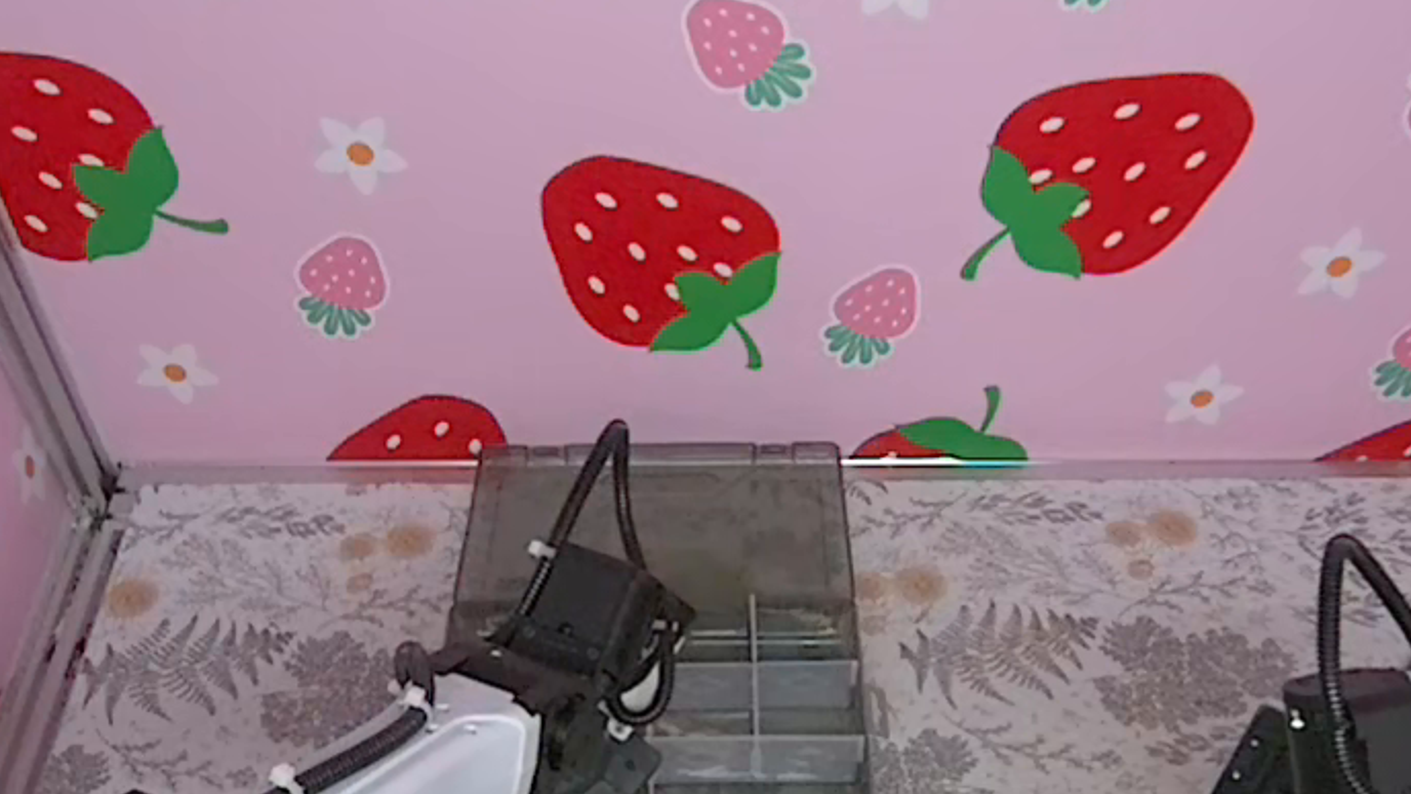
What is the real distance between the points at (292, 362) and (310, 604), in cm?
19.6
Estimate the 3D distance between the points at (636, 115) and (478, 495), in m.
0.33
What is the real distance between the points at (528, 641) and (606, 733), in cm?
11.5
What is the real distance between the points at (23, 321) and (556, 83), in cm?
45.0
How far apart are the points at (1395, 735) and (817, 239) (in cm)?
60.3
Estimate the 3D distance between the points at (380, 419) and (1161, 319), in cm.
63.4
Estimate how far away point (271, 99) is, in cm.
101.9
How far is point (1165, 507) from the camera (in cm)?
121.9
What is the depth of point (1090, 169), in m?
1.06
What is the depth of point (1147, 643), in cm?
113.3
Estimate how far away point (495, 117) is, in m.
1.03
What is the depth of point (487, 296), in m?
1.15
